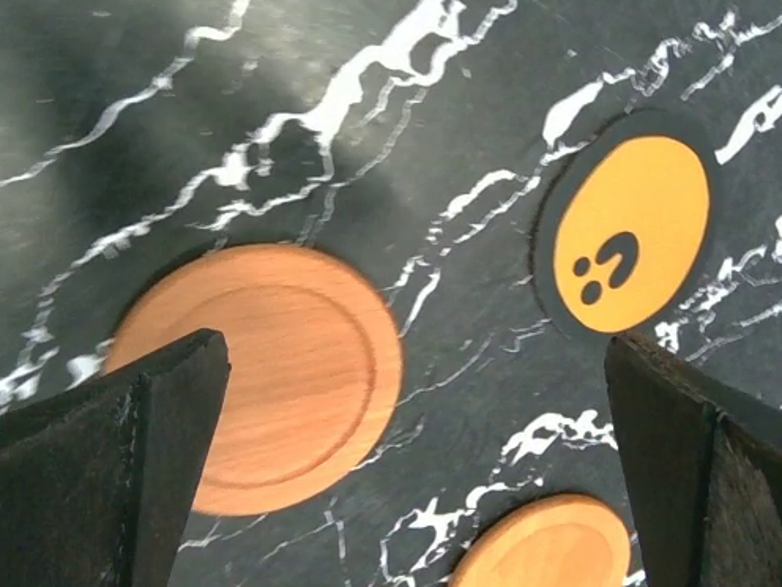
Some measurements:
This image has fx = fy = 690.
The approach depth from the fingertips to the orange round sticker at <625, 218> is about 89 millimeters.
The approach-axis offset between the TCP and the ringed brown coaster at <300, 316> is 38 millimeters.
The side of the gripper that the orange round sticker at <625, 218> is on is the right.
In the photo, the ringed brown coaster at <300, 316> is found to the left of the gripper.
